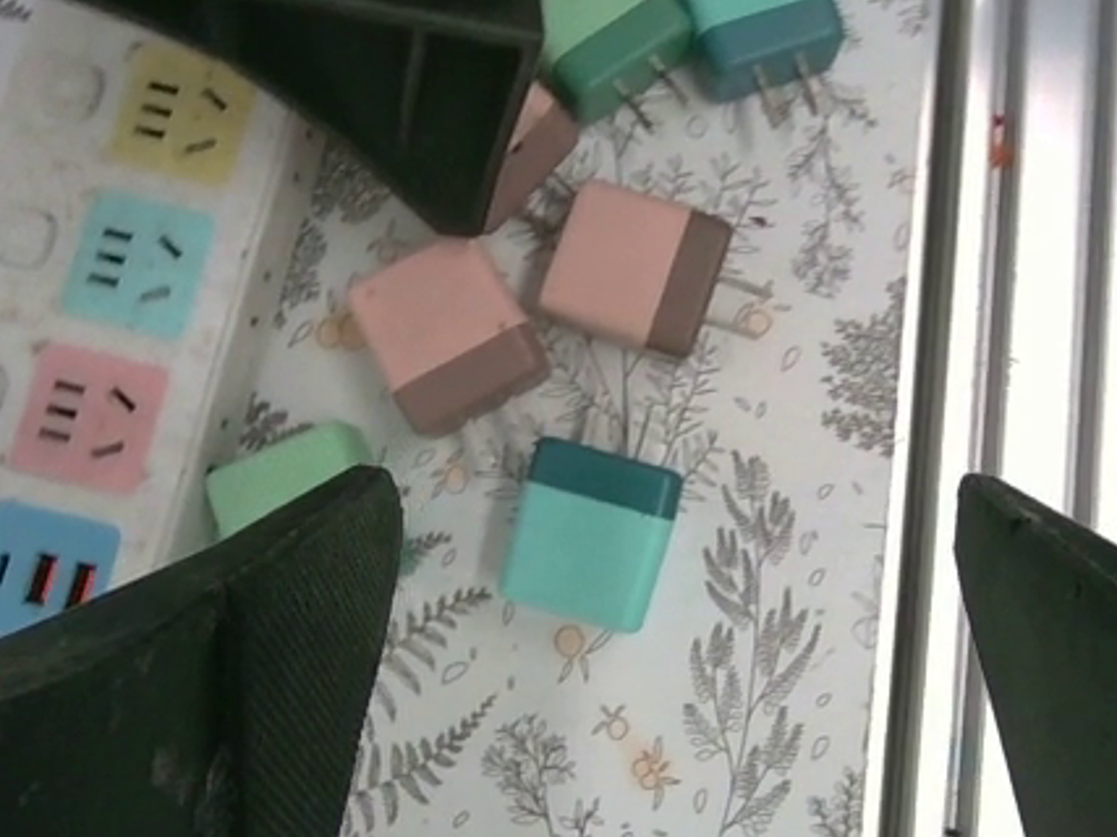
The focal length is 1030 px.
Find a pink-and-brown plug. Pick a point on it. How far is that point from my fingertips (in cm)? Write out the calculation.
Where the fingertips would meet: at (673, 492), depth ≈ 14.9 cm
Pink-and-brown plug: at (634, 268), depth ≈ 27.8 cm
Ahead = object depth - fingertip depth = 27.8 - 14.9 = 12.9 cm
Right of the fingertips ≈ -1.0 cm
Down from the fingertips ≈ -4.4 cm
Total distance = √(ahead² + right² + down²) = √(12.9² + (-1.0)² + (-4.4)²) = 13.7 cm
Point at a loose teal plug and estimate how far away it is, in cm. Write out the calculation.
Position in the image: (592, 529)
Edges: (565, 619), (612, 453)
Apparent span = √((612 - 565)² + (619 - 453)²) = 173 px
Real span ≈ 4.5 cm
Distance = focal length · real span / apparent span = 1030 · 4.5 / 173 = 26.8 cm
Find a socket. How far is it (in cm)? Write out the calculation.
Position in the image: (111, 270)
Edges: (121, 329), (155, 203)
Apparent span = √((155 - 121)² + (329 - 203)²) = 131 px
Real span ≈ 3.4 cm
Distance = focal length · real span / apparent span = 1030 · 3.4 / 131 = 26.7 cm
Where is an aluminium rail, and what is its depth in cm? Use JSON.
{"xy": [1042, 257], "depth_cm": 31.4}
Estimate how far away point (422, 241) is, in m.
0.303
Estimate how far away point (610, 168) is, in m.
0.309
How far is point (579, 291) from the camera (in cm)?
27.7
